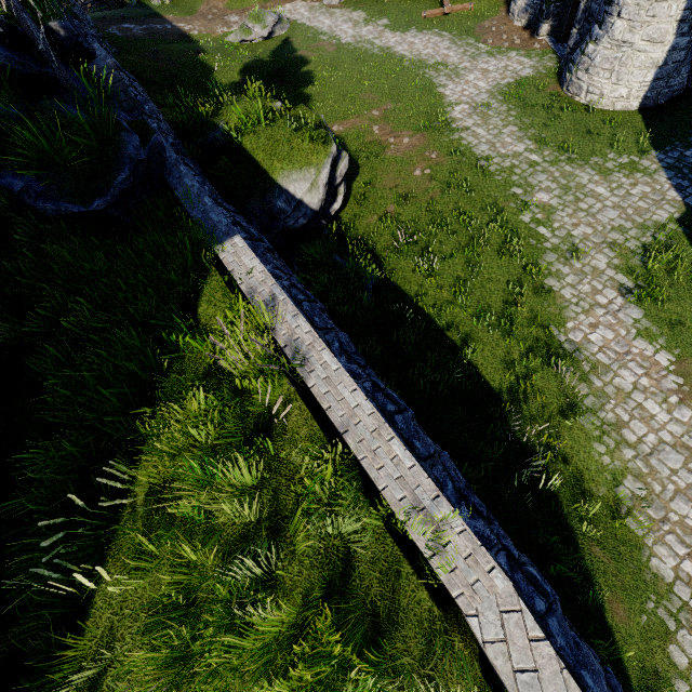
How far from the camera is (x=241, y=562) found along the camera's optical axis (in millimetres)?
3316

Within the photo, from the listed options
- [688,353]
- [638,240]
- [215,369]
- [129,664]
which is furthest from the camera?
[638,240]

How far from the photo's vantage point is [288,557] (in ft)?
11.4

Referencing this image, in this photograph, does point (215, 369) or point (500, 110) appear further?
point (500, 110)

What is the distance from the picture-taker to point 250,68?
19625 mm

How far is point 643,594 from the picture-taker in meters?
6.44

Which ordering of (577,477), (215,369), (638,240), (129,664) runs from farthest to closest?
1. (638,240)
2. (577,477)
3. (215,369)
4. (129,664)

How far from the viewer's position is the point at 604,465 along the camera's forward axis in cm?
771

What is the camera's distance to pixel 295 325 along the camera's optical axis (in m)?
4.94

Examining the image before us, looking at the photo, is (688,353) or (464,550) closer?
(464,550)

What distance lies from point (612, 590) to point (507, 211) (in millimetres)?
10838

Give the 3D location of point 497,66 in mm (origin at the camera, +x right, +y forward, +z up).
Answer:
(7423, 16906, 13657)

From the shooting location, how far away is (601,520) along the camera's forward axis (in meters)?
7.16

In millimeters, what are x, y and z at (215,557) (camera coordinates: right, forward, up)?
(-1337, 3551, -2169)

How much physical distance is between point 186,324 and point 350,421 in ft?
10.2

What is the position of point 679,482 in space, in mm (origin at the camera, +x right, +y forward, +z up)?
(7106, 7371, -2914)

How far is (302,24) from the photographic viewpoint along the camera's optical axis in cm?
2367

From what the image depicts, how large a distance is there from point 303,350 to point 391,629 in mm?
3117

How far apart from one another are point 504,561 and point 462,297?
779 cm

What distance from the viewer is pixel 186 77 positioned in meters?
19.0

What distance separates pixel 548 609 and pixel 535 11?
25452 mm

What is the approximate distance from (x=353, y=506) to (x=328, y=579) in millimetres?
677

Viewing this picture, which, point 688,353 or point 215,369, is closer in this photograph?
point 215,369
